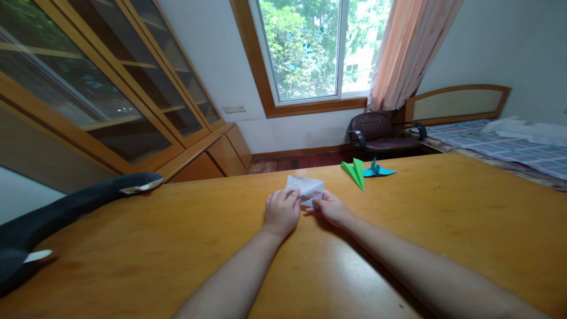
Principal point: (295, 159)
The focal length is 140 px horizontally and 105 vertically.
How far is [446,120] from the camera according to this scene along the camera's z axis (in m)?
1.609

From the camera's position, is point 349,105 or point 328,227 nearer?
point 328,227

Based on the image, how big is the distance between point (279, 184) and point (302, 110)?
1.411 metres

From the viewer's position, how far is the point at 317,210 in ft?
1.248

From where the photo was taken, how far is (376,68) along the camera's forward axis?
1.334m

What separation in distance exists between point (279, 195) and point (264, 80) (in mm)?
1565

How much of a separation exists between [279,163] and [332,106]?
1.154 m

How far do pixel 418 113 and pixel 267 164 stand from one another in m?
2.012

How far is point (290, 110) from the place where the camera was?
1.586 meters

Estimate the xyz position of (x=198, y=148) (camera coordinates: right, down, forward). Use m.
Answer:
(-0.718, -0.106, 1.029)

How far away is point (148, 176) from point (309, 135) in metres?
1.596

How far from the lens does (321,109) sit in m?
1.637

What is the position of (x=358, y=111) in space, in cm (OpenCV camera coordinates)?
(77.2, -77.5, 168.6)

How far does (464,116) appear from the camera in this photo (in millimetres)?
1577

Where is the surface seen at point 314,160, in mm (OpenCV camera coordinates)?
(264, 16, 1841)

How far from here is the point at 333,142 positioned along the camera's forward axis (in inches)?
76.81

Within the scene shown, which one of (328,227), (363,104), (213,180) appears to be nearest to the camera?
(328,227)

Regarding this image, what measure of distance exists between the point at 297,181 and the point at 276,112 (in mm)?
1472

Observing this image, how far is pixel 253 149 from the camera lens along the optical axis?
2.010 m

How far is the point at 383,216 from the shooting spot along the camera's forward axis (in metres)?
0.377

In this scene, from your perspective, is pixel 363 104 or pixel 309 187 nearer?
pixel 309 187

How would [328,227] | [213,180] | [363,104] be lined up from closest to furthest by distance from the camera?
[328,227] < [213,180] < [363,104]

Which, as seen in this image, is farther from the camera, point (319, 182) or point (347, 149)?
point (347, 149)
